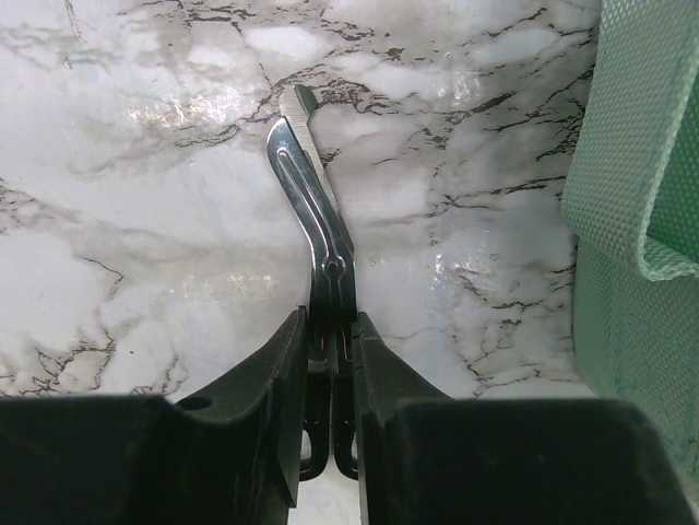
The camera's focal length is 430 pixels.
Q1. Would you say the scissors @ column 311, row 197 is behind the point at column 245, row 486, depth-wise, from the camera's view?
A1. Yes.

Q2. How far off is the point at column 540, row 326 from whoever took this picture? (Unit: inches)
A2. 6.0 inches.

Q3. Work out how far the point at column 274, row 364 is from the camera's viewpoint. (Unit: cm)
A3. 9.5 centimeters.

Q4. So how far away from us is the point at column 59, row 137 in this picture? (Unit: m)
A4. 0.134 meters.

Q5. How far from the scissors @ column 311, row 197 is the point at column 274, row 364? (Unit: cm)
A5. 6.1 centimeters.

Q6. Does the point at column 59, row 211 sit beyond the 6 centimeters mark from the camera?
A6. Yes.

